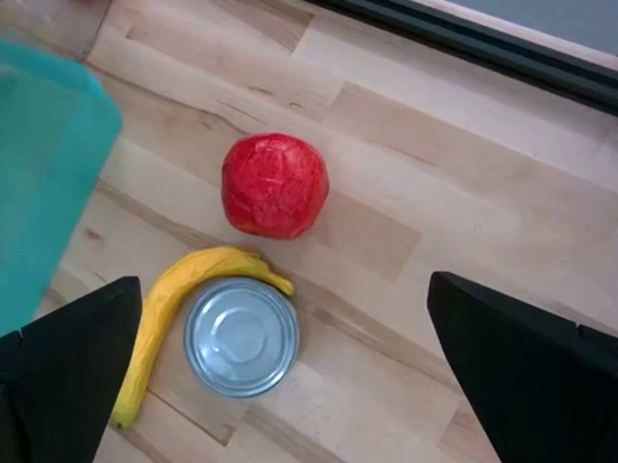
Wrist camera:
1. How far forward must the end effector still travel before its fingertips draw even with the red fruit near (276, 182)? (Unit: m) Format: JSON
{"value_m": 0.173}
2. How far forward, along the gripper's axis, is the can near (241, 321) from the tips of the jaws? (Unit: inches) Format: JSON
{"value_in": 6.8}
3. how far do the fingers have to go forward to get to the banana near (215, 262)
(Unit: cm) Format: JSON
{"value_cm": 19.8}
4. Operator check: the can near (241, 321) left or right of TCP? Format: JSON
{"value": "left"}
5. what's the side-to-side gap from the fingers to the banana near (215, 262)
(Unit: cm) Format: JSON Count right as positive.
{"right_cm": -4.0}
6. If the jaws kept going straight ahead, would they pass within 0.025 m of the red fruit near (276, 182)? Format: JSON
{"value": true}
